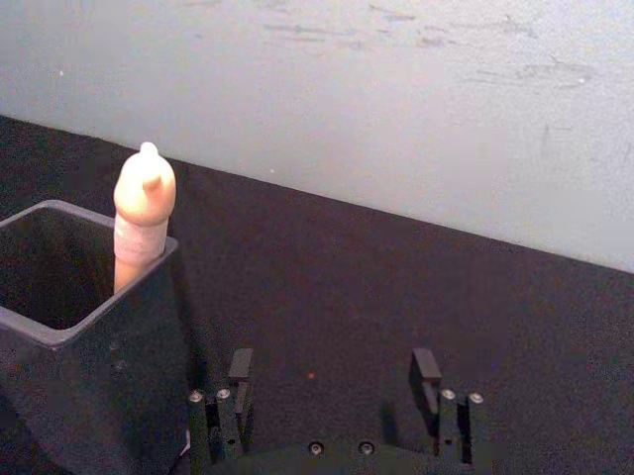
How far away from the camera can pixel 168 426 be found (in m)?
0.176

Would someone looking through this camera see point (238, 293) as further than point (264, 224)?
No

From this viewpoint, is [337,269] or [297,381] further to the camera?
[337,269]

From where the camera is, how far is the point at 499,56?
1.011 ft

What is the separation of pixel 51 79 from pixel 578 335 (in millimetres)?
619

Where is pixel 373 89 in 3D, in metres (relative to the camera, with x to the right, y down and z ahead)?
(0.054, -0.136, 0.355)

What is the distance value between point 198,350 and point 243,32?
0.294 m

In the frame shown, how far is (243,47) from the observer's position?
37.7 centimetres

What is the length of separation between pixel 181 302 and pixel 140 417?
13.7cm

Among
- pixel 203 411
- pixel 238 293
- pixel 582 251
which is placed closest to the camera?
pixel 203 411

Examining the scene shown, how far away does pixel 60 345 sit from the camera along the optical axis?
0.113 metres

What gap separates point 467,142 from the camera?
0.350 metres

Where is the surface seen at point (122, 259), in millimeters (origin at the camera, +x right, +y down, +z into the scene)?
(-63, 7, 126)

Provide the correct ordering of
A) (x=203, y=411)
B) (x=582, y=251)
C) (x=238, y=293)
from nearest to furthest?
1. (x=203, y=411)
2. (x=238, y=293)
3. (x=582, y=251)

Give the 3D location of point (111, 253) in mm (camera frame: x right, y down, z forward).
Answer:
(-77, 6, 147)

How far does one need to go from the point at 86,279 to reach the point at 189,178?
27.9 centimetres

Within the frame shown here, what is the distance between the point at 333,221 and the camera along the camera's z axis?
379 millimetres

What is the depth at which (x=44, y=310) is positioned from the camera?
0.528ft

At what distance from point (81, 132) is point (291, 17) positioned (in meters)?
0.334

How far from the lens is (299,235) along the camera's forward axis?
358mm

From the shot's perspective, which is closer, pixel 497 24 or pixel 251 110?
pixel 497 24

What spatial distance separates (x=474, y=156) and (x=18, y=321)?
0.349 meters

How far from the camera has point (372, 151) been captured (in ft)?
1.266
